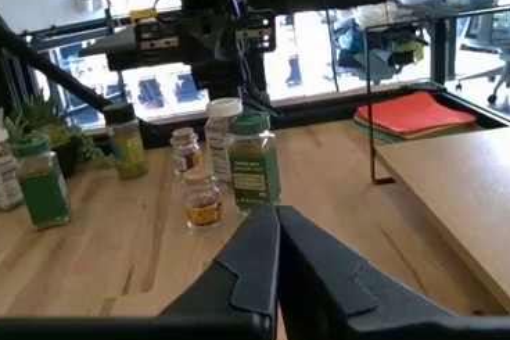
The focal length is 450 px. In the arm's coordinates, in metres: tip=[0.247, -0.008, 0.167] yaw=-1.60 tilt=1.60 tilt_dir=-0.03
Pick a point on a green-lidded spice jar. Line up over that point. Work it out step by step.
Green-lidded spice jar: at (255, 176)
Going straight down, the gripper lands: below the picture
Error right in the picture: about -0.006 m
Error up in the picture: about 0.362 m
Picture right, in the arm's axes = (cos(yaw), sin(yaw)) = (cos(-1.60), sin(-1.60)) = (-0.029, -1.000)
Picture up, in the arm's axes = (-sin(yaw), cos(yaw)) = (1.000, -0.029)
Move = error right * picture right + error up * picture up = -0.006 * (-0.029, -1.000) + 0.362 * (1.000, -0.029) = (0.362, -0.004) m
Target = tip + move = (0.247, -0.008) + (0.362, -0.004) = (0.609, -0.012) m
Distance to move = sqrt(0.362^2 + (-0.004)^2) = 0.362 m
Lined up to begin with (within 0.02 m)? 0.362 >= 0.02, so no
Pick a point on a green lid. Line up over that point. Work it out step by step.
Green lid: at (248, 124)
Going straight down, the gripper lands: below the picture
Error right in the picture: about -0.007 m
Error up in the picture: about 0.377 m
Picture right, in the arm's axes = (cos(yaw), sin(yaw)) = (cos(-1.60), sin(-1.60)) = (-0.029, -1.000)
Picture up, in the arm's axes = (-sin(yaw), cos(yaw)) = (1.000, -0.029)
Move = error right * picture right + error up * picture up = -0.007 * (-0.029, -1.000) + 0.377 * (1.000, -0.029) = (0.377, -0.004) m
Target = tip + move = (0.247, -0.008) + (0.377, -0.004) = (0.624, -0.012) m
Distance to move = sqrt(0.377^2 + (-0.004)^2) = 0.377 m
Lined up to begin with (within 0.02 m)? 0.377 >= 0.02, so no
